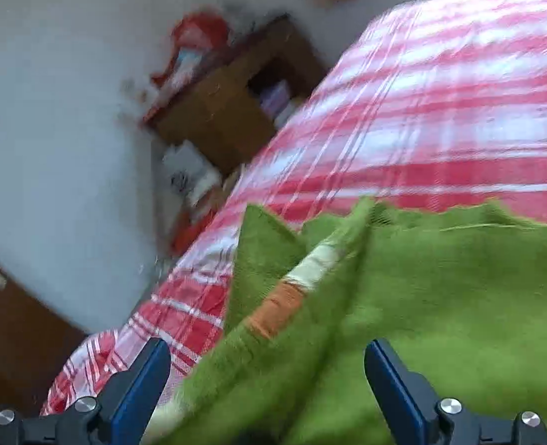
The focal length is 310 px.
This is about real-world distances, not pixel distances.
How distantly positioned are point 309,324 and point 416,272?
0.087 m

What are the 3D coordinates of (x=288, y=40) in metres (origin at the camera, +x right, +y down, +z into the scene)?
(0.111, -1.260, 1.853)

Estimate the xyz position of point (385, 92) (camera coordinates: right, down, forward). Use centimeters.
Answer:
(17.7, -20.9, 43.5)

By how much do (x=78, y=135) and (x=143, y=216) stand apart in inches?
26.40

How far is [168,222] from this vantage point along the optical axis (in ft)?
6.215

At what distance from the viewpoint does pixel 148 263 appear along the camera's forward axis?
179.3cm

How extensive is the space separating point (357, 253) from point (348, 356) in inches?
3.14

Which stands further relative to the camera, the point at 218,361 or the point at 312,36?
the point at 312,36

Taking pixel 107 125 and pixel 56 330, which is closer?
pixel 56 330

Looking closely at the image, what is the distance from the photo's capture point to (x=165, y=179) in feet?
6.179

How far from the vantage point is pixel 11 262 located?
1221 mm

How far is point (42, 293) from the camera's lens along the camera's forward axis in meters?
1.339

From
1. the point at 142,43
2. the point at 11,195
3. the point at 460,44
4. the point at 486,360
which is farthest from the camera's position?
the point at 142,43

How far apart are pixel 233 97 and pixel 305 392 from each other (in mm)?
1617

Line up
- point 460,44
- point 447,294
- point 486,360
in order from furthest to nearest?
point 460,44 → point 447,294 → point 486,360

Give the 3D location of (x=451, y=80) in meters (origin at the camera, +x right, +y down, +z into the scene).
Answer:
(0.253, -0.210, 0.352)

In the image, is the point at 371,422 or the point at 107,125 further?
the point at 107,125

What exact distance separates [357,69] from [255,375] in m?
0.653

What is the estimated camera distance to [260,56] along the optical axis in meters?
1.700

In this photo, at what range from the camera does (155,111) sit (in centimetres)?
158.2

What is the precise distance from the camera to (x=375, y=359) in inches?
4.14

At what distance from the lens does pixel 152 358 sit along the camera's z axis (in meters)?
0.097

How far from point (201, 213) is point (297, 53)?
1276 millimetres
